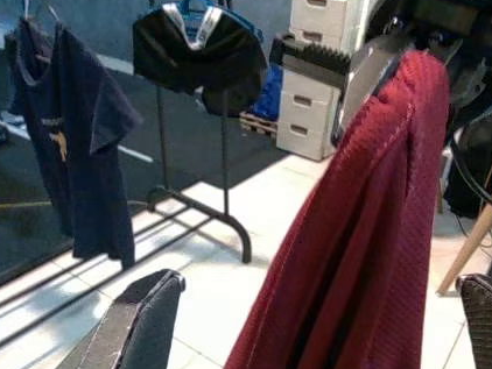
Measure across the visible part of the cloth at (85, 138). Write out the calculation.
Actual span ~ 47.6 cm
Edges: (39, 32), (133, 248)
Span in the image = sqrt((133 - 39)**2 + (248 - 32)**2) = 236 px
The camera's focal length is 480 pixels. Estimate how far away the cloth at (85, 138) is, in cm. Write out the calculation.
Depth = focal length * actual span / span in the image = 480 * 47.6 / 236 = 96.8 cm
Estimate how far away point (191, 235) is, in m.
1.462
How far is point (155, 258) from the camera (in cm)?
134.6
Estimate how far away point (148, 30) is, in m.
1.110
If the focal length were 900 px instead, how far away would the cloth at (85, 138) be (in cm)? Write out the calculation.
Depth = focal length * actual span / span in the image = 900 * 47.6 / 236 = 181.5 cm
